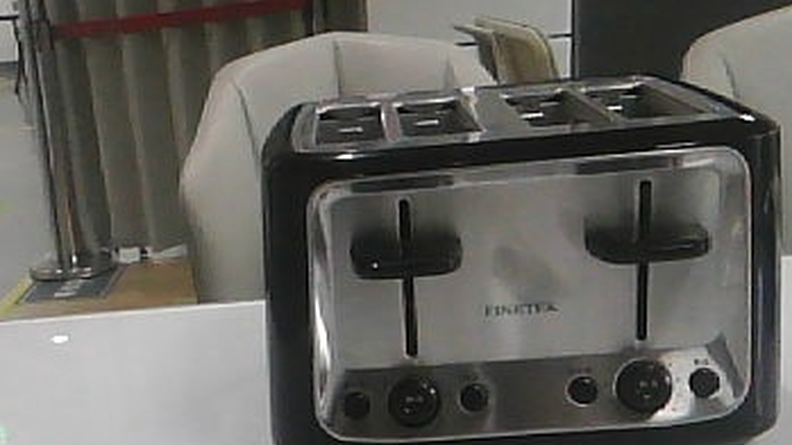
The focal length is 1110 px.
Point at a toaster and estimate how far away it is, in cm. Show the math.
Position in the image: (523, 273)
Edges: (265, 283), (778, 262)
Span in the image = √((778 - 265)² + (283 - 262)²) = 513 px
Actual span ≈ 25.0 cm
Depth = focal length × actual span / span in the image = 1110 × 25.0 / 513 = 54.1 cm
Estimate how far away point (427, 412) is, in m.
0.567
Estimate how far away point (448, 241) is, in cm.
54.3
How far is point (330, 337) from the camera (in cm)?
56.4
